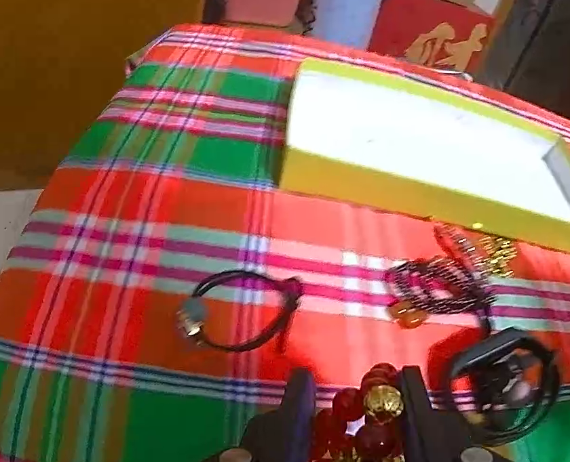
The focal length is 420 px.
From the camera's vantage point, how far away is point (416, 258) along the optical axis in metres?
0.248

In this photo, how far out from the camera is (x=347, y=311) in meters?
0.213

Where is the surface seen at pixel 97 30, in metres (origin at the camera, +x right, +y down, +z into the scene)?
(-0.360, -0.371, 0.654)

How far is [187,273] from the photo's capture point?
0.212m

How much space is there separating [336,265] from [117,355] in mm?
127

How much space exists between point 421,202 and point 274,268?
0.109m

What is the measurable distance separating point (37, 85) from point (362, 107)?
2.275 ft

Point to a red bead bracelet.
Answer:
[356, 440]

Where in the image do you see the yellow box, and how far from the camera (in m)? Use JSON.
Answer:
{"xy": [451, 210], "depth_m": 0.263}

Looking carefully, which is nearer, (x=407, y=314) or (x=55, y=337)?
(x=55, y=337)

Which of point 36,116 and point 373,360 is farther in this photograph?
point 36,116

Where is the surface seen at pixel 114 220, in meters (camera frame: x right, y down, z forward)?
(-0.099, -0.008, 0.228)

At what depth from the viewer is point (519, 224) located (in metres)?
0.265

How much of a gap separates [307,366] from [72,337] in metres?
0.115

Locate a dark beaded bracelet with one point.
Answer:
(438, 284)

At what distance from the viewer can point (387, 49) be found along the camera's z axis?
3.736 ft

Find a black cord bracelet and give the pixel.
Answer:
(241, 311)

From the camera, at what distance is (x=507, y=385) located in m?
0.178

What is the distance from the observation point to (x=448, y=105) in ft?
1.196

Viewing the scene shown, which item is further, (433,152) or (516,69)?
(516,69)

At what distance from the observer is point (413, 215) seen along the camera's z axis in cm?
27.1

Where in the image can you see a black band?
[499,393]
